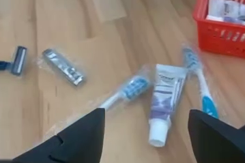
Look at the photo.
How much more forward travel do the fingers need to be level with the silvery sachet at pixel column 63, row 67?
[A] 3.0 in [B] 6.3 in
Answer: [B]
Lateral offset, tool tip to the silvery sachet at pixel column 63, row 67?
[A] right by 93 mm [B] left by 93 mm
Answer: [B]
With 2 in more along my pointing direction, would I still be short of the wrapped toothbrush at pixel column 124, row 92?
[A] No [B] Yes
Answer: [B]
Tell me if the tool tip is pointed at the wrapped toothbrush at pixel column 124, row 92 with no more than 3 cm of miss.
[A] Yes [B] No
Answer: [B]
